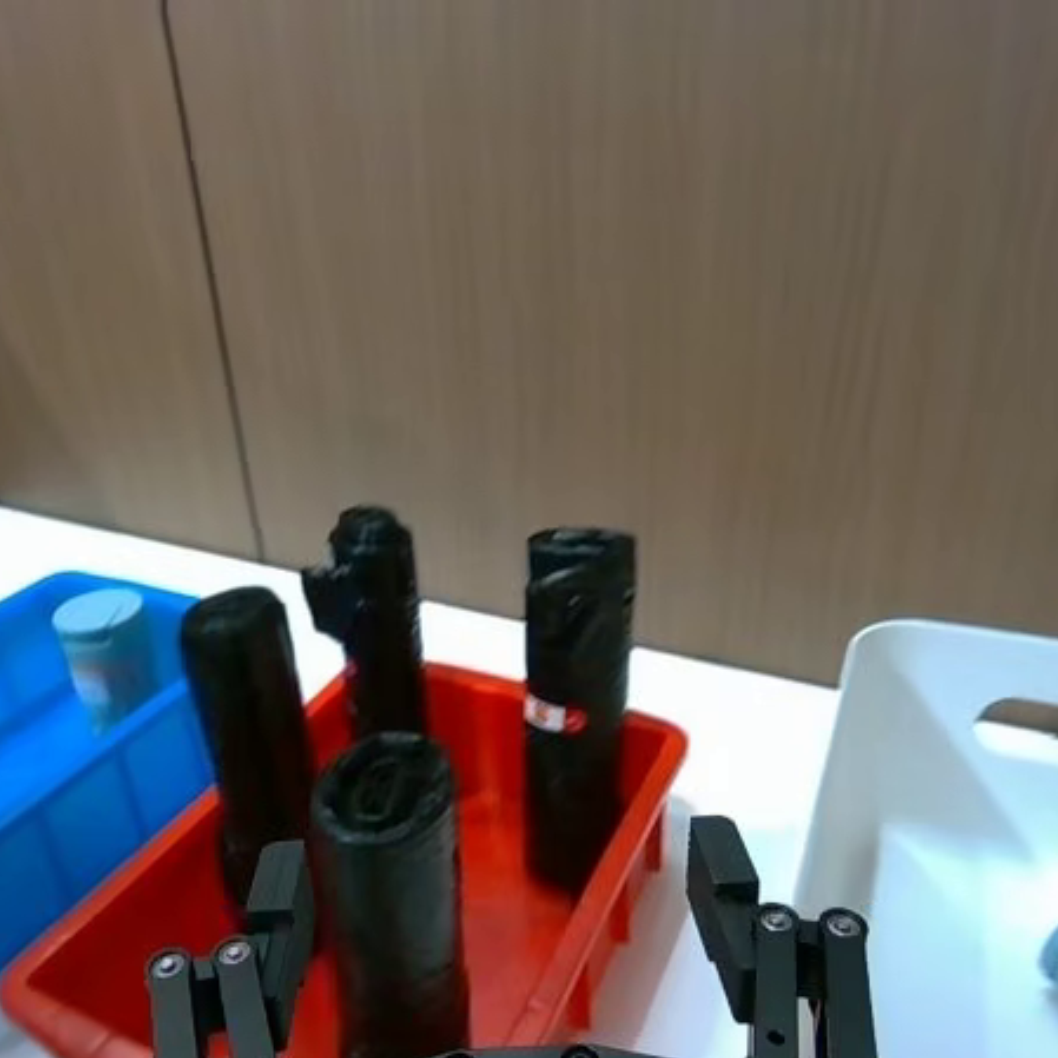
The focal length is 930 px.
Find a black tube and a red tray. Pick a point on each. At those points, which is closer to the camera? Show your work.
Black tube: pixel (580, 594), depth ~ 36.9 cm
Red tray: pixel (67, 971), depth ~ 32.8 cm
Comparison: 32.8 < 36.9
Closer to the camera: red tray
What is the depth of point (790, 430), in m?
0.51
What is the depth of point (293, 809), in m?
0.37
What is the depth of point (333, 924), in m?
0.26
